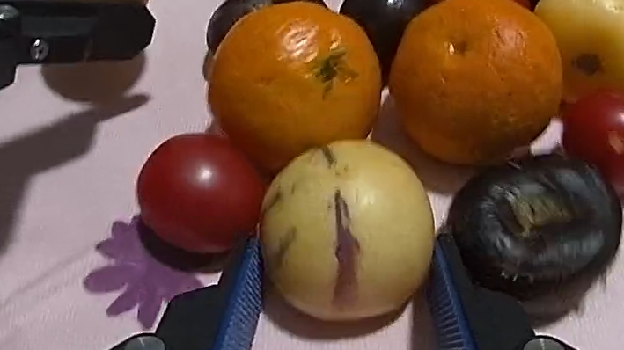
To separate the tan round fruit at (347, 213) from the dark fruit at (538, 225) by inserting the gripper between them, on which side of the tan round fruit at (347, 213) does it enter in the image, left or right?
Right.
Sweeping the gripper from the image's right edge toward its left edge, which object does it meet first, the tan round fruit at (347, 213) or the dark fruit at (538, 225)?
The dark fruit.
